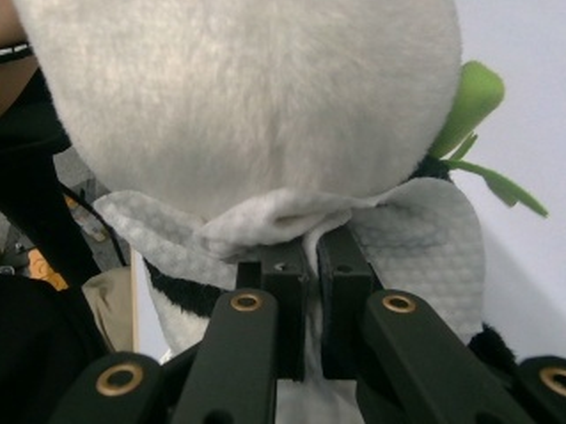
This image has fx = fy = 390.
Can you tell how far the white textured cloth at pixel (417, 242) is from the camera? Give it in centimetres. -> 10.3cm.
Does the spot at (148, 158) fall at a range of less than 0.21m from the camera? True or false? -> True.
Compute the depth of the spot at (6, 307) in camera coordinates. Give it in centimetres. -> 34.2cm.
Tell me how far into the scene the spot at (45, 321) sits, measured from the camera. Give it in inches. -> 13.4in.
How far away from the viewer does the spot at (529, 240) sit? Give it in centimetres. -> 24.2cm.
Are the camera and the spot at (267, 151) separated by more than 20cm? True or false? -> False.
